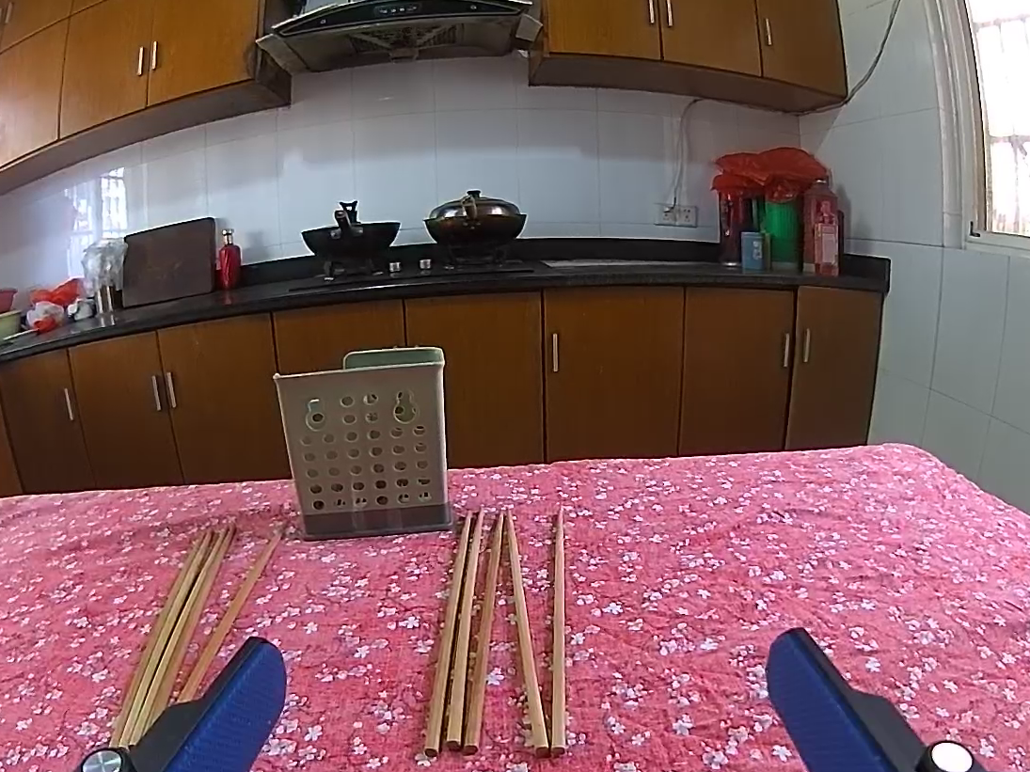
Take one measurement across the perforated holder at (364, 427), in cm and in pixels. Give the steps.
Physical size ≈ 12.8 cm
Edge pixels: (288, 447), (445, 438)
Size in pixels = √((445 − 288)² + (447 − 438)²) = 157 px
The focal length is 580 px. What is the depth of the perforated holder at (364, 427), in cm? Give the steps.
Distance = focal length × physical size / size in pixels = 580 × 12.8 / 157 = 47.3 cm
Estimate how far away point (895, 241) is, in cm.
153.8
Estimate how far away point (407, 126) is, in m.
1.820
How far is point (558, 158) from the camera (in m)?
1.926
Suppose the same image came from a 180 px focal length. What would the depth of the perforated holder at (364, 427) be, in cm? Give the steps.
Distance = focal length × physical size / size in pixels = 180 × 12.8 / 157 = 14.7 cm
